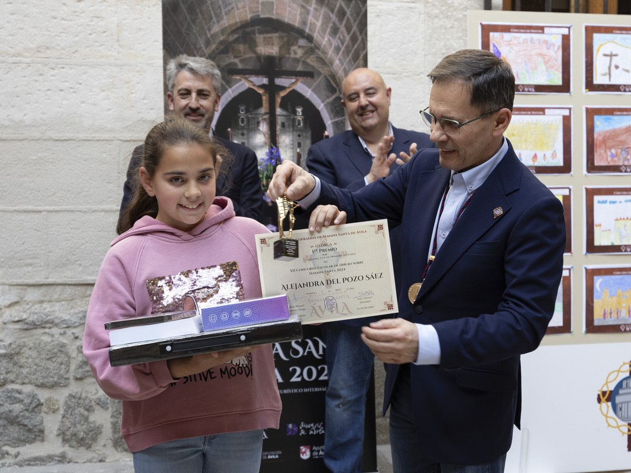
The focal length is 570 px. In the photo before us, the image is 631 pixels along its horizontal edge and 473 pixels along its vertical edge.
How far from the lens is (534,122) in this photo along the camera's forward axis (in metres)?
3.30

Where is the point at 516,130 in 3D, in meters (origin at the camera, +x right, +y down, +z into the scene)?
(1.17, -0.62, 3.29)

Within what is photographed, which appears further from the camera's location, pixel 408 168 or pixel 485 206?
pixel 408 168

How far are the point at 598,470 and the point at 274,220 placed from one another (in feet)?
8.24

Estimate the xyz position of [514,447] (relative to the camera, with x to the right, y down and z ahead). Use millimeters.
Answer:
(1154, 1221, 3274)

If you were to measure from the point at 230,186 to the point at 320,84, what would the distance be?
4.93 feet

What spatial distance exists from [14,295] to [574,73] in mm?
3642

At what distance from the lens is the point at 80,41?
3489mm

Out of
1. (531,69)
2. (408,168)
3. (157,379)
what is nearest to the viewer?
(157,379)

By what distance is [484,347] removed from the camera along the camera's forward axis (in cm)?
149

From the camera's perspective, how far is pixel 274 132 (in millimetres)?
3677

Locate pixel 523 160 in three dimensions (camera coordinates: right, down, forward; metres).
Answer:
(1.22, -0.45, 3.31)

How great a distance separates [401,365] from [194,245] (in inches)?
30.7

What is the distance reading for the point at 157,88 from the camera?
3.58m

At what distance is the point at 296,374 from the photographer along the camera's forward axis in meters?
3.44

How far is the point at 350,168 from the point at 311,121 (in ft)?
2.34

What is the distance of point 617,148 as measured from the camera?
3.39 meters

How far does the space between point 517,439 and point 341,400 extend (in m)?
1.08

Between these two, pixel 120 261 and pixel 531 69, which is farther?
pixel 531 69

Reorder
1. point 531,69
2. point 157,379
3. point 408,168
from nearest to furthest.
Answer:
point 157,379 < point 408,168 < point 531,69

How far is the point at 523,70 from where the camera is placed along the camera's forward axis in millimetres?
3275

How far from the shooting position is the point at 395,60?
3.74 m
